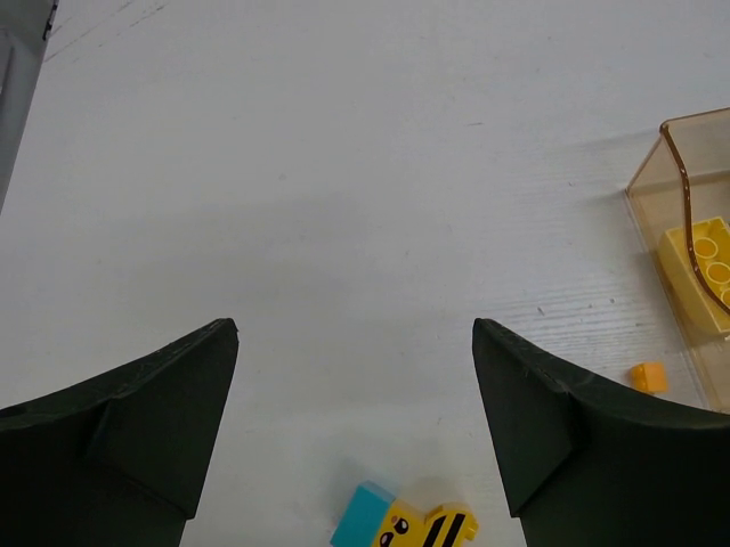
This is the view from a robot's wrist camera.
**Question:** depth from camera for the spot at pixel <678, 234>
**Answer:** 9.7 in or so.

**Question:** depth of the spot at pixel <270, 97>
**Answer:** It's about 14.5 in away.

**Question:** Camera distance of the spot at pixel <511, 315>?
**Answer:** Roughly 11.0 in from the viewpoint.

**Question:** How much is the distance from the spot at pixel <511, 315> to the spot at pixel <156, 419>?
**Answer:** ~9.0 in

